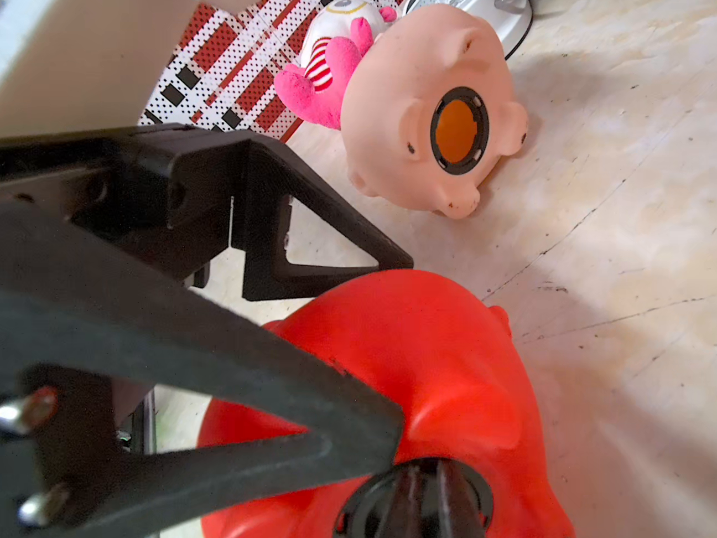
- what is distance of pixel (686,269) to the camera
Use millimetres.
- That's 137 millimetres.
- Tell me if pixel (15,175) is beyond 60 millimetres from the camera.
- yes
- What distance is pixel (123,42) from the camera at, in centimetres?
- Around 10.4 centimetres.
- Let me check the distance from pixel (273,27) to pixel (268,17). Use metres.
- 0.013 metres
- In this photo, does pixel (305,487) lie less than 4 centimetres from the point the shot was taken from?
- no
